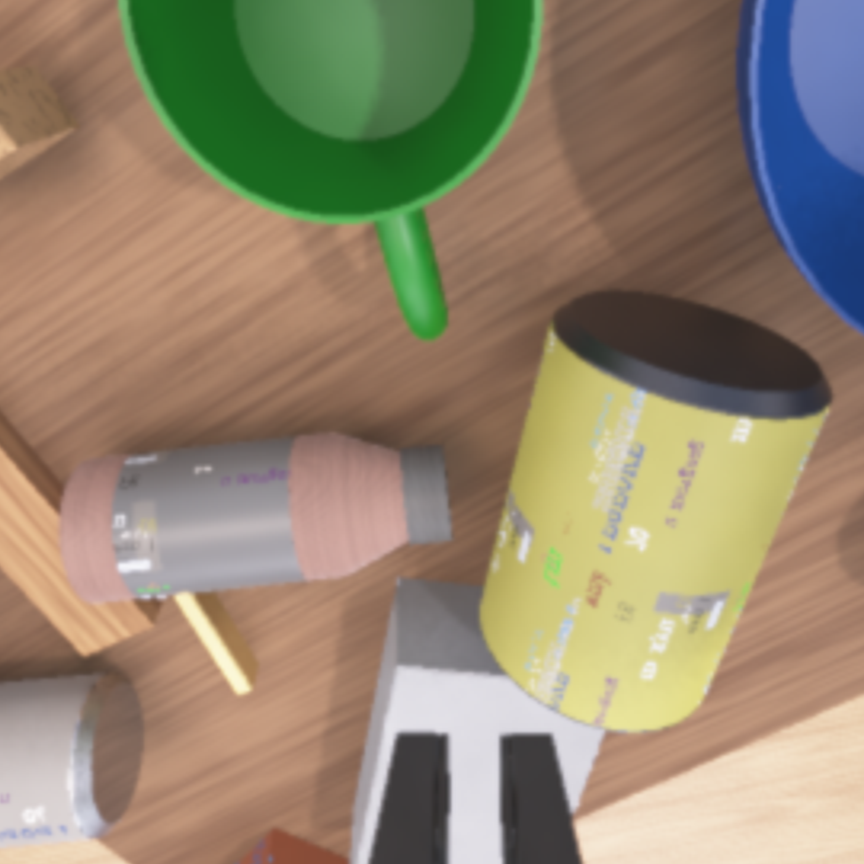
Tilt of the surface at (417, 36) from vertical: 90°
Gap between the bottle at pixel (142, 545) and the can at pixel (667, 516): 1.4 centimetres
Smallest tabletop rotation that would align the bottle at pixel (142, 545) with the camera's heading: 87°
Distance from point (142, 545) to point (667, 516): 14.3 centimetres
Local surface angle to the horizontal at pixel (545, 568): 53°
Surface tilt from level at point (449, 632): 90°
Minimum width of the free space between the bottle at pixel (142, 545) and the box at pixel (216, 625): 1.3 centimetres
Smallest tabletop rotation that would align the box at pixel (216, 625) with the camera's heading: 16°
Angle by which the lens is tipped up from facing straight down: 30°
